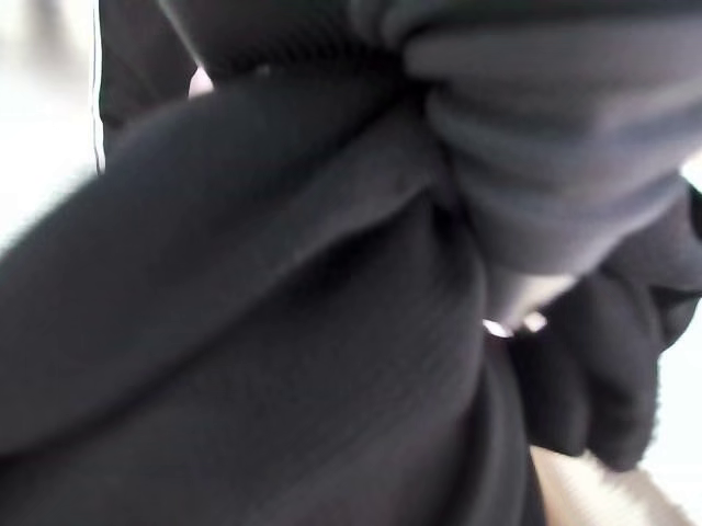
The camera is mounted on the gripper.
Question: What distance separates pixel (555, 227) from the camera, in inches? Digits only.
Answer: 2.7

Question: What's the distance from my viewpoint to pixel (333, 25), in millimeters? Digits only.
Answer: 58

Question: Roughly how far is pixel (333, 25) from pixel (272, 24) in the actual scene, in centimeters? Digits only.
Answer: 1.1

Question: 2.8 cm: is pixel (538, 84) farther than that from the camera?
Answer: Yes

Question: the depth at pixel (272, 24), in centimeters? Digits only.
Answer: 5.9

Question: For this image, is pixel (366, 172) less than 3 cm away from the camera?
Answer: No

